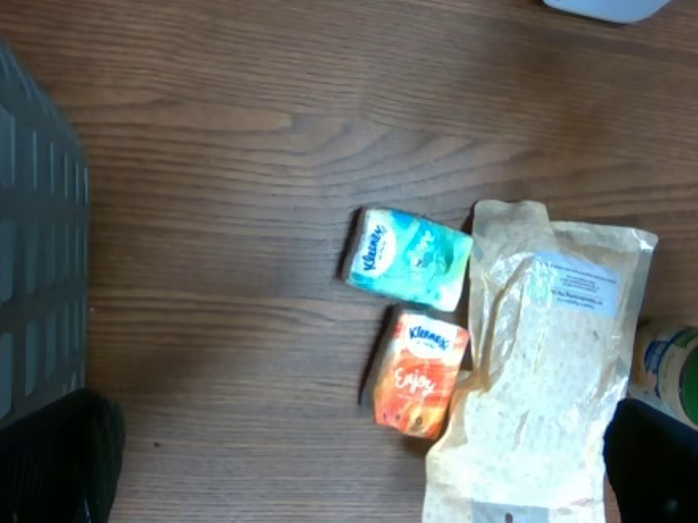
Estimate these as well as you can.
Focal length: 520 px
Operator: Suppose the image is mirrored top-to-bottom; is the orange pack then positioned lower in it than the teal packet at 405,263?
Robot: no
Operator: For a loop over y counting up from 0 in top-left-origin pixel coordinates, which is reached first, the teal packet at 405,263 or the orange pack?
Robot: the teal packet
